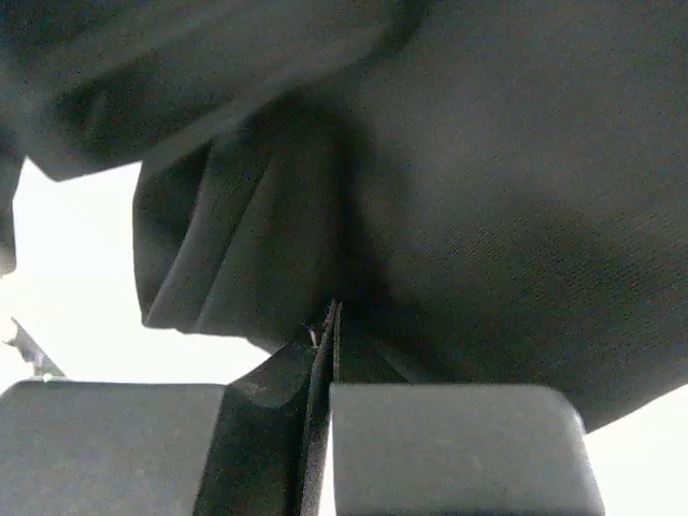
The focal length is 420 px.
| pixel (166, 325) distance from viewpoint | 5.7 inches |
| viewer distance to pixel (113, 294) | 11.5 inches |
| more distant: pixel (211, 163) or pixel (599, 339) | Pixel (211, 163) |
| pixel (312, 84) observed depth | 4.5 inches |
